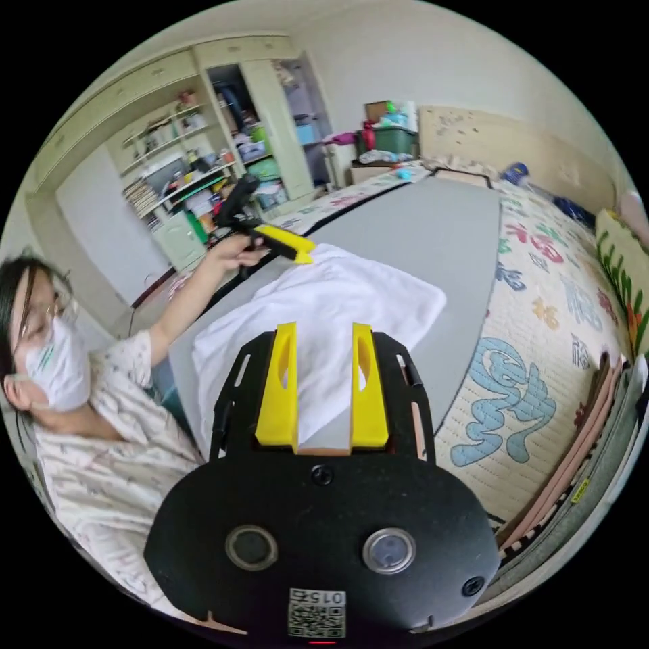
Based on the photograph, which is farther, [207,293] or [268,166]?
[268,166]

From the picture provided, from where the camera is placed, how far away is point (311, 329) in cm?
33.9

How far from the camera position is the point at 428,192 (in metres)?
0.802

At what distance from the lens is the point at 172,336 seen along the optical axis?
47.5 cm

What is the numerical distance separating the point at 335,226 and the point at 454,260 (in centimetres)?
44.7

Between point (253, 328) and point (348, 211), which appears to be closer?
point (253, 328)

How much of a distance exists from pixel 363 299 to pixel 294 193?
336.7cm

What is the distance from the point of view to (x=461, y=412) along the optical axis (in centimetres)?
22.5

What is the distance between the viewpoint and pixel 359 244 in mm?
540

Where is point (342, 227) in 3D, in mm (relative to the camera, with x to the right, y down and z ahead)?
(73, -375, 646)

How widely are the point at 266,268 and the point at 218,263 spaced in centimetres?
15.5

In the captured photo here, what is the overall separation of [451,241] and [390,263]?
238mm

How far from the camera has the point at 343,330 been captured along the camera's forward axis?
325 millimetres

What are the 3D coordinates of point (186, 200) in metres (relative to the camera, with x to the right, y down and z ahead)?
(-2.048, -1.927, 2.027)

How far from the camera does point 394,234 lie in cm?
54.0

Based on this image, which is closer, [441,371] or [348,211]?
[441,371]

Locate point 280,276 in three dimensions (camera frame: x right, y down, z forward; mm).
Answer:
(-112, -140, 487)

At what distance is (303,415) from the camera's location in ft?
0.834

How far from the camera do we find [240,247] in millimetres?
451

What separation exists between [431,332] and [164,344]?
27.72 inches

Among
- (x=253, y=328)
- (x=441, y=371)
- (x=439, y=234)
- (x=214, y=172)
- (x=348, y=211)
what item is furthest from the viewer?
(x=214, y=172)

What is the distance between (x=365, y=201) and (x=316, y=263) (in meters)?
0.629

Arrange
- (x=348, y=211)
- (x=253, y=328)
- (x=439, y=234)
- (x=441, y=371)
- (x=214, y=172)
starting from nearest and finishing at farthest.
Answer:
(x=441, y=371)
(x=253, y=328)
(x=439, y=234)
(x=348, y=211)
(x=214, y=172)
